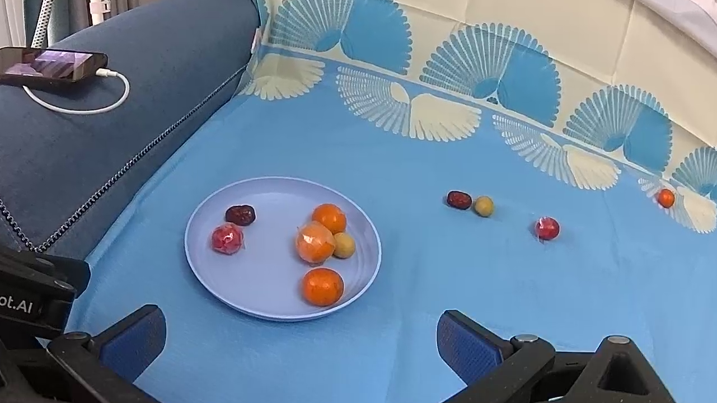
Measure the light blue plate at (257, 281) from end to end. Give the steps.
Actual size: about 19.9 cm
Opposite edges: (184, 242), (380, 256)
Apparent size = sqrt((380 - 184)^2 + (256 - 242)^2) = 196 px
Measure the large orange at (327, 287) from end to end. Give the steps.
Actual size: about 3.8 cm
Opposite edges: (301, 287), (343, 287)
Apparent size = 343 - 301 = 42 px
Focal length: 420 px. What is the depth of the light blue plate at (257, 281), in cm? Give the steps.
Depth = focal length * actual size / apparent size = 420 * 19.9 / 196 = 42.6 cm
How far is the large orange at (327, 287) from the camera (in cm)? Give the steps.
Depth = focal length * actual size / apparent size = 420 * 3.8 / 42 = 38.0 cm
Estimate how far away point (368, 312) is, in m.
0.39
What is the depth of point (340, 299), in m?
0.39
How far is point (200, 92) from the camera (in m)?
0.59
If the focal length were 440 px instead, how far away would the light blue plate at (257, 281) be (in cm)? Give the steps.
Depth = focal length * actual size / apparent size = 440 * 19.9 / 196 = 44.7 cm
